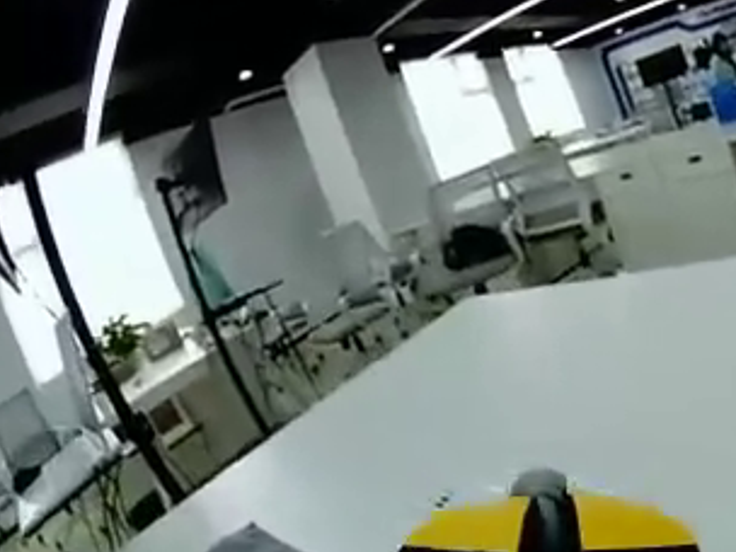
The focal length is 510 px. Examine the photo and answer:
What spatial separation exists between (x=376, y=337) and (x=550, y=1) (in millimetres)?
4257

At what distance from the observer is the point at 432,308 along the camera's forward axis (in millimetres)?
4422

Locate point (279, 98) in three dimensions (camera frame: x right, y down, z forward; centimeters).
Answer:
(-106.8, -191.2, 544.8)

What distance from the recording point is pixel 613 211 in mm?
2575

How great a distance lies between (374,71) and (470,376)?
180.56 inches

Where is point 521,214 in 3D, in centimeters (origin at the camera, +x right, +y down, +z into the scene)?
(89.7, -36.7, 292.1)

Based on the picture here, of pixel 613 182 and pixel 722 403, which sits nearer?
pixel 722 403

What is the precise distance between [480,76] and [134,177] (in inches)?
161.15

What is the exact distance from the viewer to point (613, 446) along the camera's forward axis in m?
0.442

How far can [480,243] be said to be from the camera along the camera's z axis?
9.060 ft

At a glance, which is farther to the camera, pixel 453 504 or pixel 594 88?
pixel 594 88

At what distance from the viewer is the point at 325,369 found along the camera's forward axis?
12.231 feet

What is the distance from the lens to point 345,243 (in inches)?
148.95

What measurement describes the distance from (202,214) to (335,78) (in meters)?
3.030

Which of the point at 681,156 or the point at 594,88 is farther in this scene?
the point at 594,88

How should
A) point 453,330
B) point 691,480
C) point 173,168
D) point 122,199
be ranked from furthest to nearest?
point 122,199, point 173,168, point 453,330, point 691,480

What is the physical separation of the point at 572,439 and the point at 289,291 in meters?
4.817

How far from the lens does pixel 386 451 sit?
0.669m

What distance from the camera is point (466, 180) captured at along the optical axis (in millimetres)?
3141

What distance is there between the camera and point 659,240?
2405mm

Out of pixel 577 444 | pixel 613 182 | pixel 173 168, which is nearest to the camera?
pixel 577 444

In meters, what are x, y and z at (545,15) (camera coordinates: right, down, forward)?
(1.912, -3.104, 5.273)

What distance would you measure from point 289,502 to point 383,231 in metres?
4.095
